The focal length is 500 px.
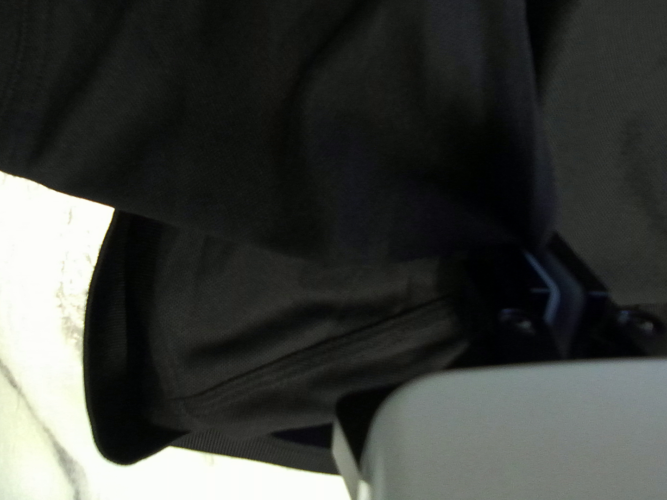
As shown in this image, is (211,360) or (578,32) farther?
(211,360)

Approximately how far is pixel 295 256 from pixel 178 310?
5.2cm

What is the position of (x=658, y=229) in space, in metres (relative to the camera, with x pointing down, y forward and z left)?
(-0.007, 0.180, -0.112)

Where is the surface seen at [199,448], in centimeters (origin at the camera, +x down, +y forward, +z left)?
(8.5, 20.9, 5.7)

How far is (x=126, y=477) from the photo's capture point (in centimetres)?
23.4

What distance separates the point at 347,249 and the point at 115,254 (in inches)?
3.46

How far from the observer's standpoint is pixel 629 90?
0.17 metres

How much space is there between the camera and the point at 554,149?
0.17 metres

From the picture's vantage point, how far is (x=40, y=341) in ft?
0.66

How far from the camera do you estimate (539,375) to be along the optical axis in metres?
0.08

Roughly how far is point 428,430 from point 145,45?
0.446ft

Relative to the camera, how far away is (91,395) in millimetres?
189

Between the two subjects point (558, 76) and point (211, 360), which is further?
point (211, 360)

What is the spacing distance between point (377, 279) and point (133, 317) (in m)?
0.09

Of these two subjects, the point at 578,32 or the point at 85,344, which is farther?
the point at 85,344

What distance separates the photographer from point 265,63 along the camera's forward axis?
0.15 meters

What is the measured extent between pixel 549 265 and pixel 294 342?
0.296 feet

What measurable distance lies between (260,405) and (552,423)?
139 millimetres

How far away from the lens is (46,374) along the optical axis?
0.21 meters

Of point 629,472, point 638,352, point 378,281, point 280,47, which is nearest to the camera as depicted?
point 629,472

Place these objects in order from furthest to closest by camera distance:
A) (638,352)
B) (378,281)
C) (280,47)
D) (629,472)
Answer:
(378,281) > (280,47) > (638,352) > (629,472)

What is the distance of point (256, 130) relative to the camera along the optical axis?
155 millimetres

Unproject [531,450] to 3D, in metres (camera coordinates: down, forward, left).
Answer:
(0.026, 0.066, -0.026)
